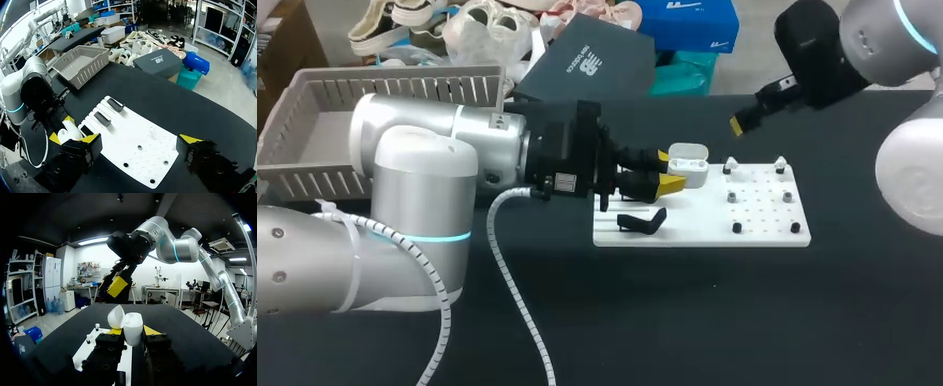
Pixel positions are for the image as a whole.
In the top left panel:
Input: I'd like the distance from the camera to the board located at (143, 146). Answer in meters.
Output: Approx. 0.245 meters
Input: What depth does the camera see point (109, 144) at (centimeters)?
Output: Approx. 25.9 centimeters
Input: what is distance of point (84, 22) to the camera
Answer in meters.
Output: Approx. 2.703 meters
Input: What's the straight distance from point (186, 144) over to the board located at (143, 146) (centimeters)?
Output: Approx. 19.0 centimeters
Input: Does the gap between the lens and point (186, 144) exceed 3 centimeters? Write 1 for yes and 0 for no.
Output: 1
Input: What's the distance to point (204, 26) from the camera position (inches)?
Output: Approx. 62.8 inches
